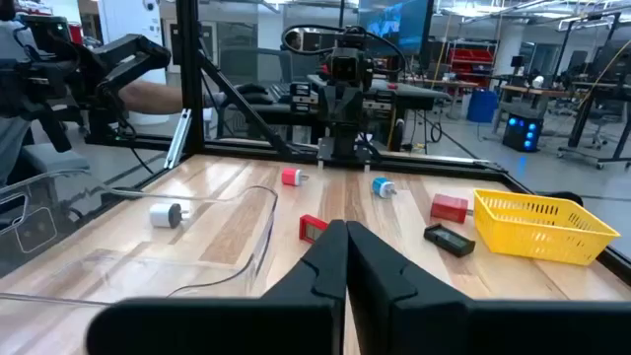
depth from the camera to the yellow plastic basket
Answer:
roughly 41.7 cm
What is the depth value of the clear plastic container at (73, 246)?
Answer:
roughly 40.1 cm
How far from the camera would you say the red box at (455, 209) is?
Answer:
roughly 52.9 cm
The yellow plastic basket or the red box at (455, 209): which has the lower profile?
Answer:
the red box
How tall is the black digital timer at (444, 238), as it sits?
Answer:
roughly 1.6 cm
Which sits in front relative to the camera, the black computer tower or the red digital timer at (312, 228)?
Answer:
the red digital timer
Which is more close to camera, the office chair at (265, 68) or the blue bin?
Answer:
the office chair
